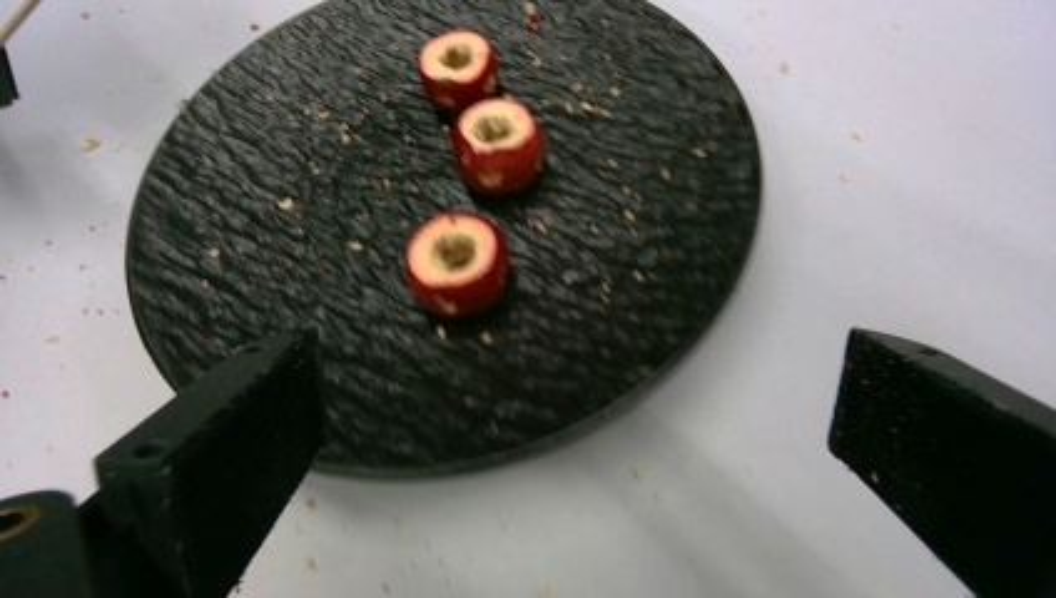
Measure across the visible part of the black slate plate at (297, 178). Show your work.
True size ≈ 19.8 cm
Opposite edges: (130, 237), (750, 237)
Size in the image = 750 − 130 = 620 px
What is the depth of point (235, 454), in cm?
6.7
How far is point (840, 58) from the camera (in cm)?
21.5
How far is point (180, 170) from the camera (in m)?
0.20
